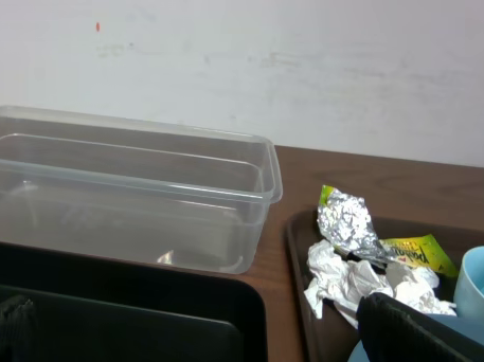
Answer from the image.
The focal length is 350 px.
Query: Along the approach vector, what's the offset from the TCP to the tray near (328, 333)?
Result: about 133 mm
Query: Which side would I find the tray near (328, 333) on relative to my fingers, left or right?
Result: right
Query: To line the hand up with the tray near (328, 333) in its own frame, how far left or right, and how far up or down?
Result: right 111 mm, then down 160 mm
